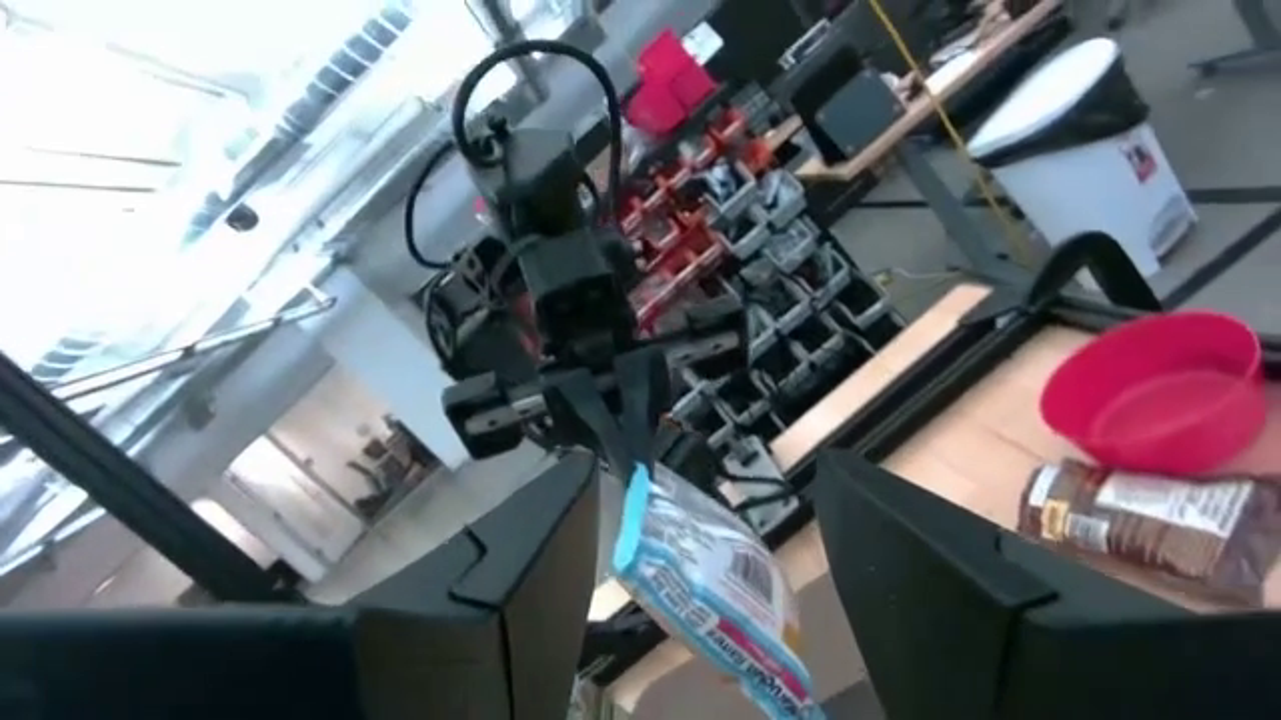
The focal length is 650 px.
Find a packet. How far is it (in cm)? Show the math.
Location: (695, 567)
Edges: (624, 496), (811, 682)
Span in the image = sqrt((811 - 624)**2 + (682 - 496)**2) = 264 px
Real span ~ 12.4 cm
Distance from the camera = focal length * real span / span in the image = 650 * 12.4 / 264 = 30.5 cm
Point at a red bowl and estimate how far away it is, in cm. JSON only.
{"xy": [1153, 399], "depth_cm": 43.9}
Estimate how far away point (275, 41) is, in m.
3.409
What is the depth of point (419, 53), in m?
3.925
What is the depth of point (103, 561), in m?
4.079
